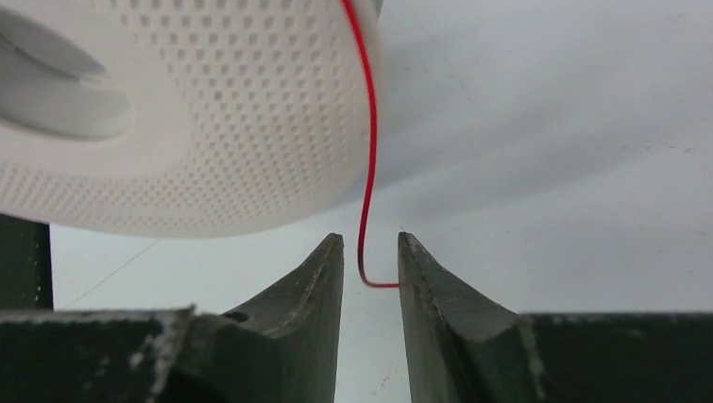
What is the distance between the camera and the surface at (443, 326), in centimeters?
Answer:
6.6
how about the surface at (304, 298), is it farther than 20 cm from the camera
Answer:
no
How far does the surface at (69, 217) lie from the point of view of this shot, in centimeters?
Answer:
17.5
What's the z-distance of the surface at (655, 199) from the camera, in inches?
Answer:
9.9
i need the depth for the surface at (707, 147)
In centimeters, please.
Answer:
26.0
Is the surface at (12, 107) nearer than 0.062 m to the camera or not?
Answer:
no
